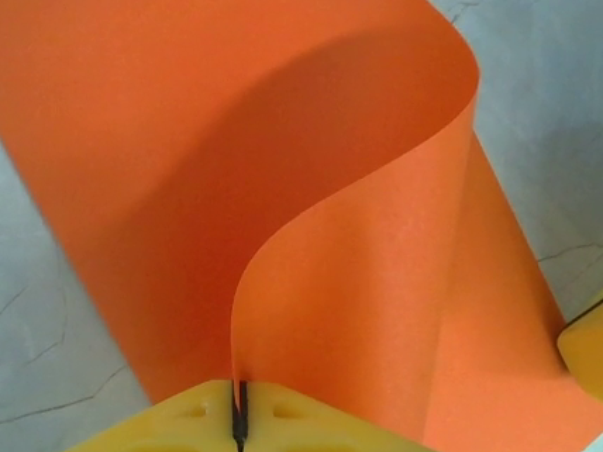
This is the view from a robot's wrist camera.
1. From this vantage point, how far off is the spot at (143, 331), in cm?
Close to 10.5 cm.
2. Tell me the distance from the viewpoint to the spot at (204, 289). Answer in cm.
It's roughly 11.0 cm from the lens.
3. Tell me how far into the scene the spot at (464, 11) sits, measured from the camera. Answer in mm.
It's about 137 mm away.
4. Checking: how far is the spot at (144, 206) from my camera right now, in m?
About 0.106 m.
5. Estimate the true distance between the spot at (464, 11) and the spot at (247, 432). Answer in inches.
Best guess: 4.4 in.
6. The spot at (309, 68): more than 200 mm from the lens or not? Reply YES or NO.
NO
